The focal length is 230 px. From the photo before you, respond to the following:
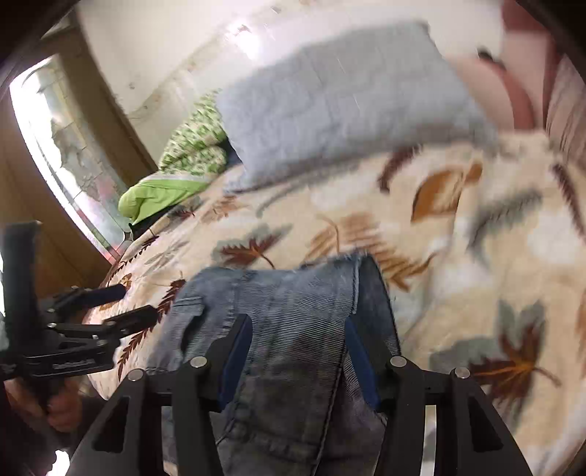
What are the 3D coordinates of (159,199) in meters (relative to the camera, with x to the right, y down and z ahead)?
(-0.441, -0.189, 0.610)

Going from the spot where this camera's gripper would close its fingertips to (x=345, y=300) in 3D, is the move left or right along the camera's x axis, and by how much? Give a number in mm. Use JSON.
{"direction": "right", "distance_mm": 33}

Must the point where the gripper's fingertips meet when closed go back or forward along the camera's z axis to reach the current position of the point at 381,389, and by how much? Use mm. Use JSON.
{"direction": "back", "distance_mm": 65}

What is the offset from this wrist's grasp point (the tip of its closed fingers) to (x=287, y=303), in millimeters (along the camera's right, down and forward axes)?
(-8, -2, 41)

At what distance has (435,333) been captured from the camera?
133 millimetres

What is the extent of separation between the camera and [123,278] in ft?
1.572

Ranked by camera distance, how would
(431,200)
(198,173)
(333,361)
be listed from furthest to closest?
(198,173)
(431,200)
(333,361)

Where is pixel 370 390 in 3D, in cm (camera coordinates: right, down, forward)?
(2.7, 4.8, 6.9)

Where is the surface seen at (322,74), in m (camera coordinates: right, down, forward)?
(0.055, -0.406, 0.372)

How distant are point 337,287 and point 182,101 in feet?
3.932

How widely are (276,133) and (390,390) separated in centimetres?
49.2

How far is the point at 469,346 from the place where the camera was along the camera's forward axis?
0.114 metres

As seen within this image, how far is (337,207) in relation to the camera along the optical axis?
1.083ft

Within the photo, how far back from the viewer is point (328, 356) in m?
0.141

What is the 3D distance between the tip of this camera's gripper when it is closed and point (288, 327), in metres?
0.034

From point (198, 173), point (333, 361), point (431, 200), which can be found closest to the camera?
point (333, 361)

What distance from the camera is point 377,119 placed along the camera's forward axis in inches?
13.55

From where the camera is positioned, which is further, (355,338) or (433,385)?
(355,338)

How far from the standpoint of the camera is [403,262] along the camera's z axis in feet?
0.712

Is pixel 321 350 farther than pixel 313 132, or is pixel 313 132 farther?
pixel 313 132

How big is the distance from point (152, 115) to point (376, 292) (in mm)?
1415

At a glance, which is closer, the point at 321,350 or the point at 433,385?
the point at 433,385

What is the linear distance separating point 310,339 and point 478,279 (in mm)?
138

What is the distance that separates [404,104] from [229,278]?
42.2 cm

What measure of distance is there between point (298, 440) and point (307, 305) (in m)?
0.098

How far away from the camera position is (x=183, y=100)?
2.653ft

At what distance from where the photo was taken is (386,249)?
0.239 metres
